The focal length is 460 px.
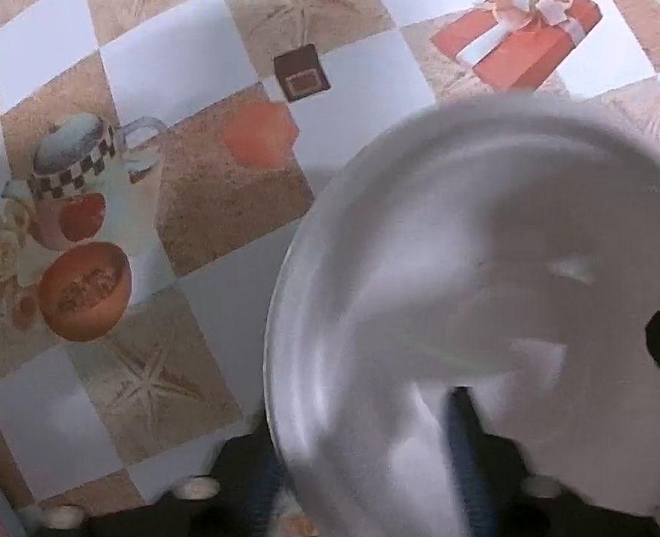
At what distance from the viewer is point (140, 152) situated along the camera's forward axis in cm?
18.9

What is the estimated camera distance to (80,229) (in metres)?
0.188

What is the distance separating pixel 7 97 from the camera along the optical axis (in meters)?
0.190

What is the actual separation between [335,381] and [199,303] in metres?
0.094

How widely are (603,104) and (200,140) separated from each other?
7.54 inches

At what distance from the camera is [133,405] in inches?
7.30

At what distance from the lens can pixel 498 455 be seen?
0.086 metres

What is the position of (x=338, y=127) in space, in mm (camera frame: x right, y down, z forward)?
(3, -59, 188)

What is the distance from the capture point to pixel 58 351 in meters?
0.186

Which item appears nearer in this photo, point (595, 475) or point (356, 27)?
point (595, 475)

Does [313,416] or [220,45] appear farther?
[220,45]

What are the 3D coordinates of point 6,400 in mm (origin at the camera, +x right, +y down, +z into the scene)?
(-167, 65, 185)

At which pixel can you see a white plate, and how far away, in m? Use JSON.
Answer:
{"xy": [498, 298], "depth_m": 0.134}

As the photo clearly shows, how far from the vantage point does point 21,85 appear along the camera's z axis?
190 millimetres

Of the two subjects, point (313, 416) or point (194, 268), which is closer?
point (313, 416)

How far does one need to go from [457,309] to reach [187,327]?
0.368 ft

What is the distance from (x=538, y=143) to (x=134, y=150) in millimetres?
165

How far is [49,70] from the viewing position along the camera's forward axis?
19.0cm

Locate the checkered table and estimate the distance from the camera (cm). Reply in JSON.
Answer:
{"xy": [198, 23], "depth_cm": 19.1}
